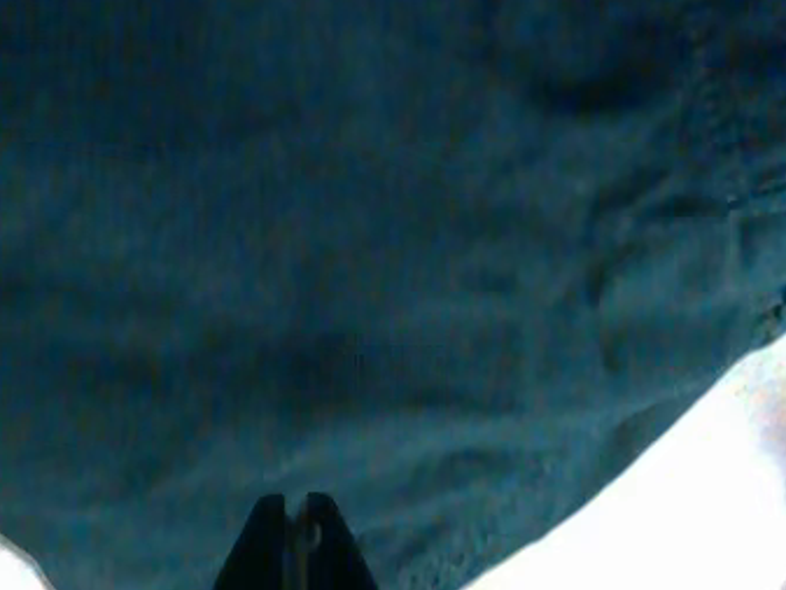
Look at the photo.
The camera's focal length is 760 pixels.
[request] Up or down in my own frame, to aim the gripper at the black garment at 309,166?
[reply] up
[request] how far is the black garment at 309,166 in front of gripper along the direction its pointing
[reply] approx. 0.069 meters
